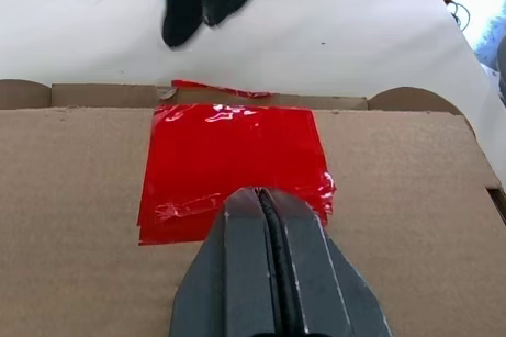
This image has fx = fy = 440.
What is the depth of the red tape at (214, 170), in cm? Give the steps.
Physical span ~ 4.9 cm
Edges: (144, 176), (326, 161)
Apparent span = sqrt((326 - 144)**2 + (176 - 161)**2) = 183 px
Depth = focal length * physical span / apparent span = 440 * 4.9 / 183 = 11.8 cm
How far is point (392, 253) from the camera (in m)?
0.104
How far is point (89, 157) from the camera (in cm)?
11.4
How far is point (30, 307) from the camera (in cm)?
9.0
